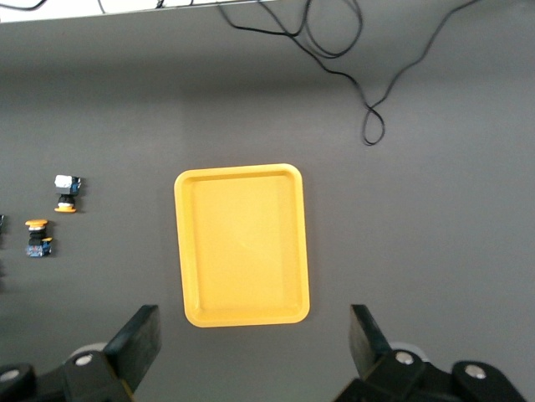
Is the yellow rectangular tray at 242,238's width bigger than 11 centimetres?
Yep

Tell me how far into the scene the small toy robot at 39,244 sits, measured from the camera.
70.6 centimetres

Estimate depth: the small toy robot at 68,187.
69.6 centimetres

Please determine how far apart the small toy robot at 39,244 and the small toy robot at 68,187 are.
14.5 centimetres

